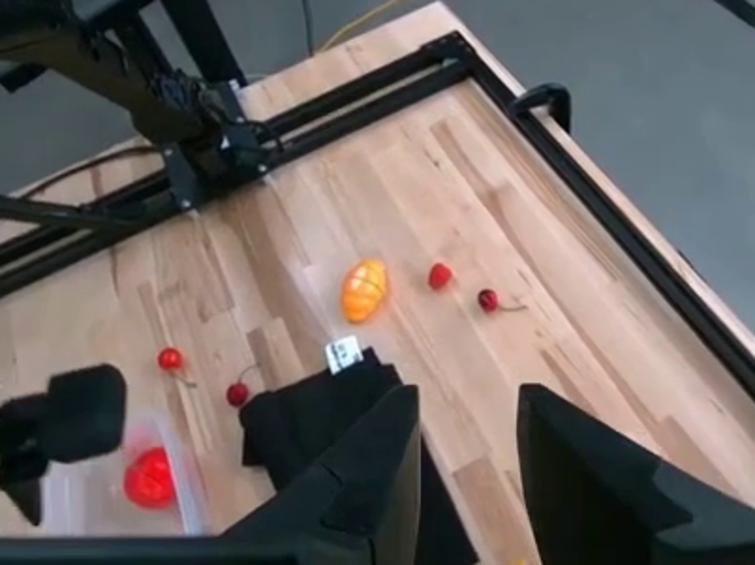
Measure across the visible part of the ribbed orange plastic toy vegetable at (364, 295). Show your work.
Real size ≈ 6.6 cm
Endpoints: (364, 259), (364, 320)
Size in the image = 320 − 259 = 61 px
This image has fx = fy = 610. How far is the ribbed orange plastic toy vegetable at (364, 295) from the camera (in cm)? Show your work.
Depth = focal length × real size ÷ size in the image = 610 × 6.6 ÷ 61 = 66.0 cm
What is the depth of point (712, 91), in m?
1.883
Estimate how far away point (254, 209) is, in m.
0.776
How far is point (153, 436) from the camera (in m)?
0.633
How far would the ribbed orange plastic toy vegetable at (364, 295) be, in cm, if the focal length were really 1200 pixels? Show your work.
Depth = focal length × real size ÷ size in the image = 1200 × 6.6 ÷ 61 = 129.8 cm
